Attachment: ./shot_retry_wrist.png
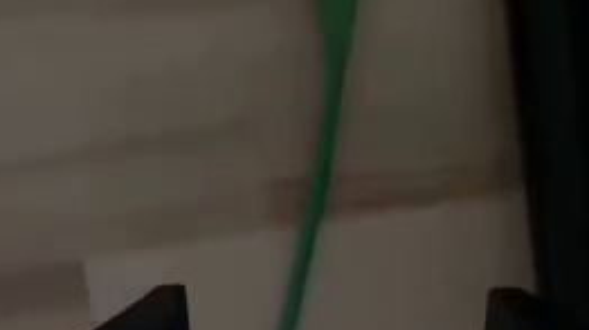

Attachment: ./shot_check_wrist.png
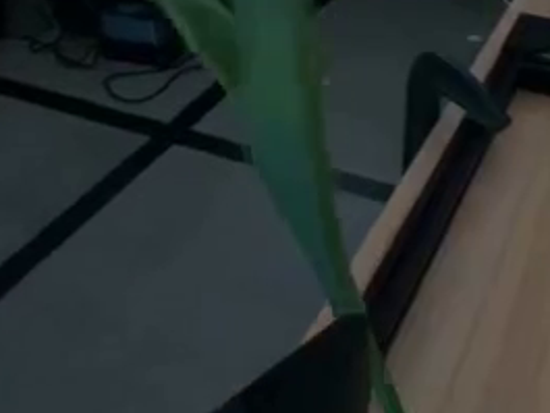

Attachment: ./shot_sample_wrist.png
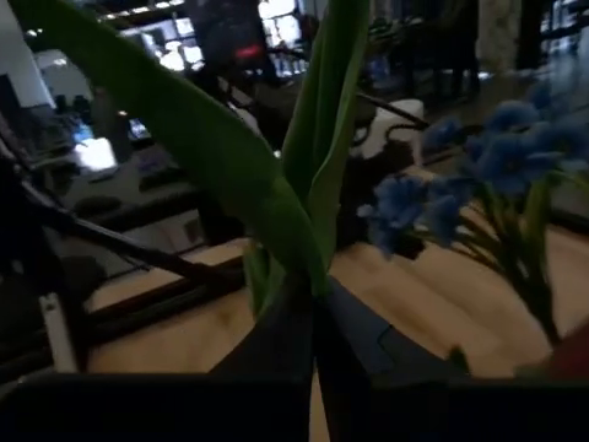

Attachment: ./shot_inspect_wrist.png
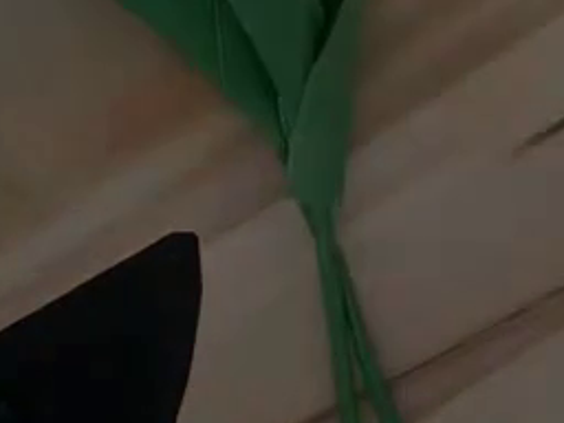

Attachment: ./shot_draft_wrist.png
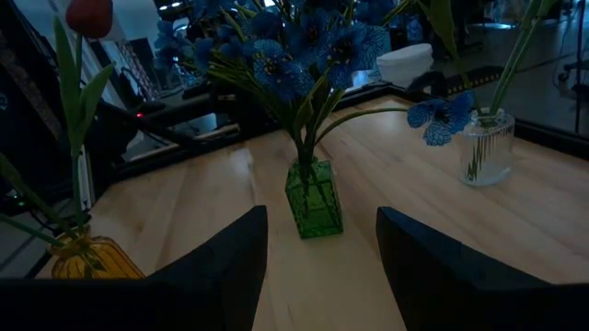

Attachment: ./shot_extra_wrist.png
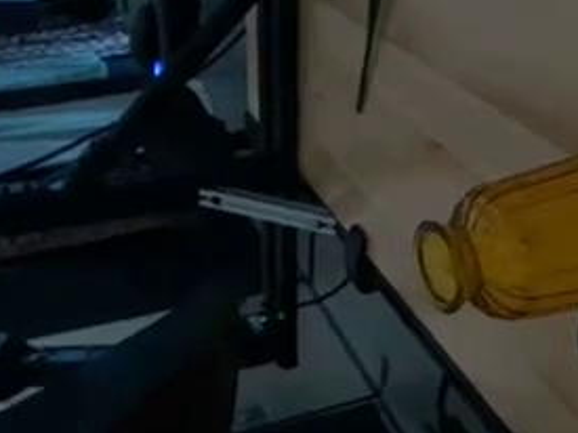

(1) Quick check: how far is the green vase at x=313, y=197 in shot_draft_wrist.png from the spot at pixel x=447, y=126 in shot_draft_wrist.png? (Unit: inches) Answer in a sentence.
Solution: The vector from the green vase at x=313, y=197 in shot_draft_wrist.png to the spot at pixel x=447, y=126 in shot_draft_wrist.png has a length of 6.8 inches.
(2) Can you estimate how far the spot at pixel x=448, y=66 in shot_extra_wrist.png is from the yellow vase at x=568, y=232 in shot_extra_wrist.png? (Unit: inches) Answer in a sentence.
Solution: The distance from the yellow vase at x=568, y=232 in shot_extra_wrist.png to the spot at pixel x=448, y=66 in shot_extra_wrist.png is 7.8 inches.
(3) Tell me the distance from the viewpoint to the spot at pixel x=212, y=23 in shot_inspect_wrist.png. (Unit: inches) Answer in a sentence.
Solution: The scene depth at the spot at pixel x=212, y=23 in shot_inspect_wrist.png is 5.9 inches.
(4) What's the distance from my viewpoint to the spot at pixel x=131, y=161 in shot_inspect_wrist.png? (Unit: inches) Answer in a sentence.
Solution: From the lens, the spot at pixel x=131, y=161 in shot_inspect_wrist.png is about 6.5 inches away.
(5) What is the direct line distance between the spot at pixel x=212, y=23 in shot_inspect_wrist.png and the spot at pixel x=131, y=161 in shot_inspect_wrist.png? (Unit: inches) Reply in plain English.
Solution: Straight-line distance, the spot at pixel x=212, y=23 in shot_inspect_wrist.png to the spot at pixel x=131, y=161 in shot_inspect_wrist.png: 1.5 inches.
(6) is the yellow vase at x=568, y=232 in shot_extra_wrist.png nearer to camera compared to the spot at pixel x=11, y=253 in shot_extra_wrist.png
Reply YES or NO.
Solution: YES
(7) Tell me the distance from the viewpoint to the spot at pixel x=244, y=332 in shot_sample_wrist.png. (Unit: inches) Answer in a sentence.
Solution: The distance from the camera to the spot at pixel x=244, y=332 in shot_sample_wrist.png is 21.6 inches.
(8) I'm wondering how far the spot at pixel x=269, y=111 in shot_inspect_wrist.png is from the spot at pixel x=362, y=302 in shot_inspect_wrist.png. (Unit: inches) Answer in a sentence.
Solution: A straight line from the spot at pixel x=362, y=302 in shot_inspect_wrist.png to the spot at pixel x=269, y=111 in shot_inspect_wrist.png would be 2.1 inches long.
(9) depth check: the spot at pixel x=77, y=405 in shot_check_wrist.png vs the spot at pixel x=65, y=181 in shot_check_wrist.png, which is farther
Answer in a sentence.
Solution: Comparing the spot at pixel x=77, y=405 in shot_check_wrist.png with the spot at pixel x=65, y=181 in shot_check_wrist.png, the object at greater depth is the spot at pixel x=65, y=181 in shot_check_wrist.png.
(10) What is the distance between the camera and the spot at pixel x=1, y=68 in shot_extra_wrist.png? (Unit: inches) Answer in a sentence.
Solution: The photo places the spot at pixel x=1, y=68 in shot_extra_wrist.png at a depth of 192.0 inches.
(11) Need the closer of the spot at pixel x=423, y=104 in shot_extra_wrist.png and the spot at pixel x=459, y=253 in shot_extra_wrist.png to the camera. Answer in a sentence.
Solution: Checking the spot at pixel x=423, y=104 in shot_extra_wrist.png against the spot at pixel x=459, y=253 in shot_extra_wrist.png, the one with less depth is the spot at pixel x=459, y=253 in shot_extra_wrist.png.
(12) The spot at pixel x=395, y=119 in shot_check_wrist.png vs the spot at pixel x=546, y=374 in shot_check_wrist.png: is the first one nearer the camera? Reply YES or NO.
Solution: NO
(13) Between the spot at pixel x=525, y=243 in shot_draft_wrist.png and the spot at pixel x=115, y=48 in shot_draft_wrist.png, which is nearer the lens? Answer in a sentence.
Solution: Checking the spot at pixel x=115, y=48 in shot_draft_wrist.png against the spot at pixel x=525, y=243 in shot_draft_wrist.png, the one with less depth is the spot at pixel x=525, y=243 in shot_draft_wrist.png.
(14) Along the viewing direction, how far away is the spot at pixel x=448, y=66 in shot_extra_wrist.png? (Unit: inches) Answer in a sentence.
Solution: The spot at pixel x=448, y=66 in shot_extra_wrist.png lies at roughly 16.5 inches from the camera.
